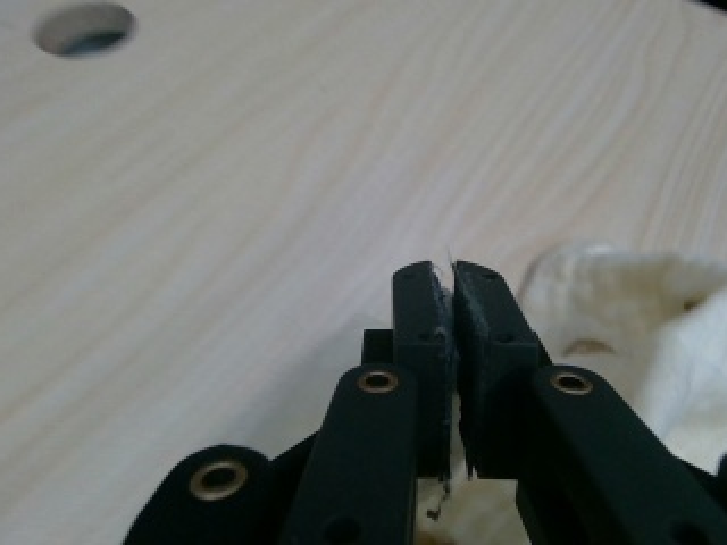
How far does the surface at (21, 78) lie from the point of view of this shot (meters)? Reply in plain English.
I'd estimate 0.254 m.

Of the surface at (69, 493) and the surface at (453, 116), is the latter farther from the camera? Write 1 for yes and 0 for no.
1

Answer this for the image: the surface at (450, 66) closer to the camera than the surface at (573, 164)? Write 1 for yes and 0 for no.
0

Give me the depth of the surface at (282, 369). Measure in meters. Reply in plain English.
0.176 m or so.

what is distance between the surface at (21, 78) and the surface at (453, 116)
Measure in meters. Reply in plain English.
Looks like 0.214 m.

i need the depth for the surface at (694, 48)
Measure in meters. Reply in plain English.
Estimated at 0.269 m.

